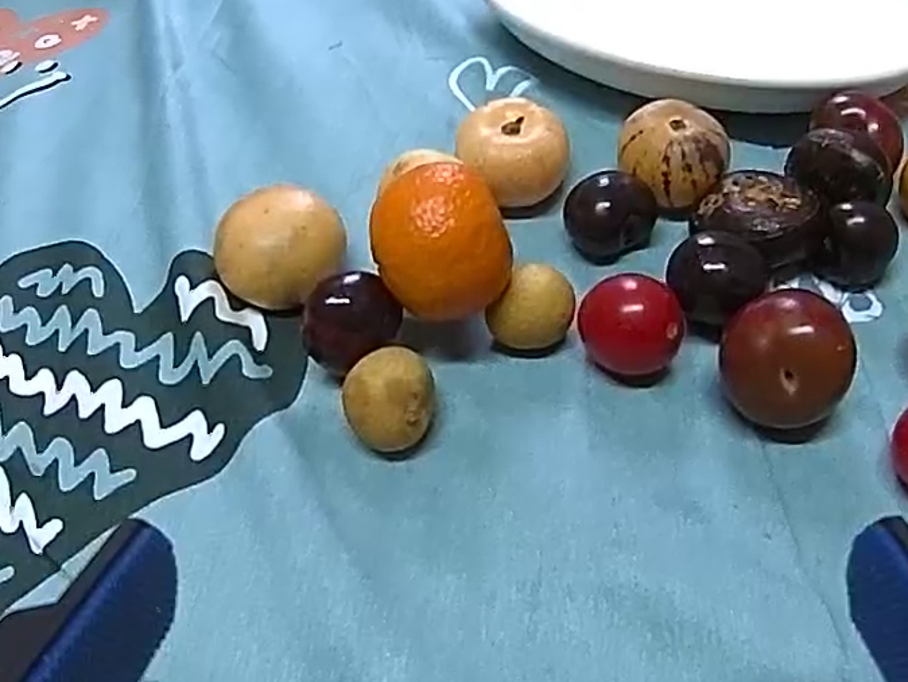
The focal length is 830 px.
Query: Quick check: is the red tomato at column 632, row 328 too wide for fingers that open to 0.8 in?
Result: Yes
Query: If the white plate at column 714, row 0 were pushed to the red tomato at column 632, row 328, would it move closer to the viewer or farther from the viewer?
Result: closer
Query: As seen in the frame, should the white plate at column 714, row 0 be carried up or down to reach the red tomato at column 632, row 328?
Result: down
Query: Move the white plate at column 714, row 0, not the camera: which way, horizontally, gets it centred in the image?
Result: left
